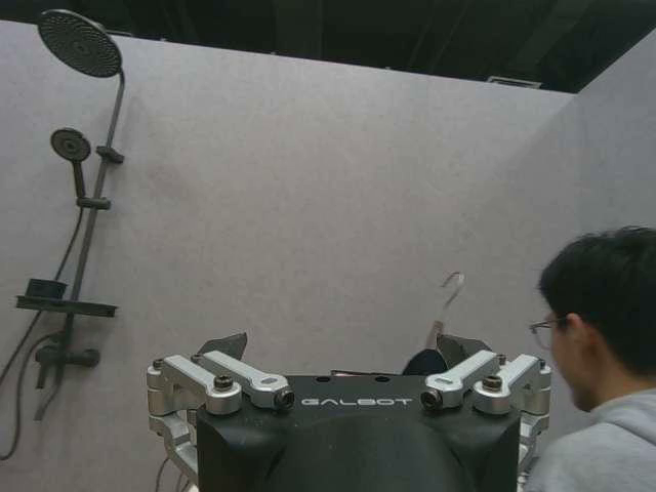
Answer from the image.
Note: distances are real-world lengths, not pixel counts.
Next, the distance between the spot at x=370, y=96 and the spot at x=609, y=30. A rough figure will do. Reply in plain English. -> Around 3.5 metres, point to point.
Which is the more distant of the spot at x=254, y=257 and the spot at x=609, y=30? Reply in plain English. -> That would be the spot at x=609, y=30.
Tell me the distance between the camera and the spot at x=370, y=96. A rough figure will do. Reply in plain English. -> Close to 1.6 metres.
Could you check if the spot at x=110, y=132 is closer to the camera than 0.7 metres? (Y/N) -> N.
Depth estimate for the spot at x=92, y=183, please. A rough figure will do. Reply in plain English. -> Estimated at 1.5 metres.
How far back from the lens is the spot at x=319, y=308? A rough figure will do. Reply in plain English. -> Around 1.5 metres.
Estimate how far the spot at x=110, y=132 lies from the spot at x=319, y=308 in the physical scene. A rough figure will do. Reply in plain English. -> Approximately 1.0 metres.
